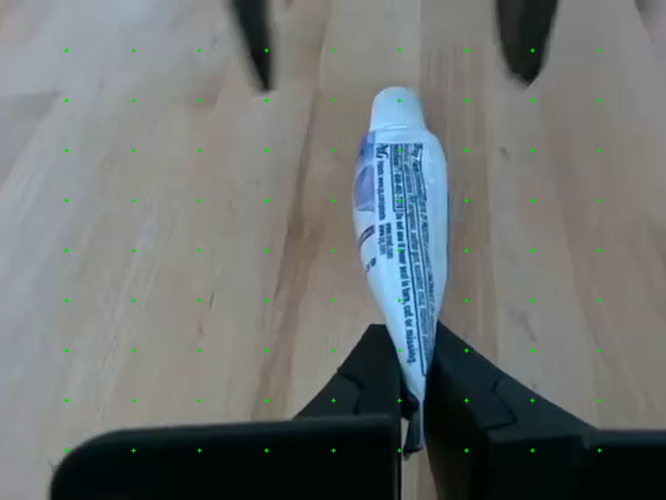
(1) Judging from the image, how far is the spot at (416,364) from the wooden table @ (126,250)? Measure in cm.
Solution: approximately 13.0 cm
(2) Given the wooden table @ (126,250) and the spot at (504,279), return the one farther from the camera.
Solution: the wooden table @ (126,250)
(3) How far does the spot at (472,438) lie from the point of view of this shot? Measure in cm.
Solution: approximately 6.1 cm
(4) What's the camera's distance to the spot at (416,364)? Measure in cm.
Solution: approximately 8.1 cm
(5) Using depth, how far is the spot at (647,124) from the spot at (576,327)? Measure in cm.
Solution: approximately 8.3 cm
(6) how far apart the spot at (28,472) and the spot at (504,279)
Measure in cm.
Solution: approximately 14.9 cm
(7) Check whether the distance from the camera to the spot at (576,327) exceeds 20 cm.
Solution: nope
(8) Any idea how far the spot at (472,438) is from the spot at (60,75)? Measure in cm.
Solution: approximately 27.9 cm
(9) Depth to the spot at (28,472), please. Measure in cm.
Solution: approximately 13.4 cm
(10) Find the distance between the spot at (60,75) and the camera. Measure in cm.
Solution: approximately 25.1 cm
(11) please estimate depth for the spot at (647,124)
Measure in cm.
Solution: approximately 14.8 cm
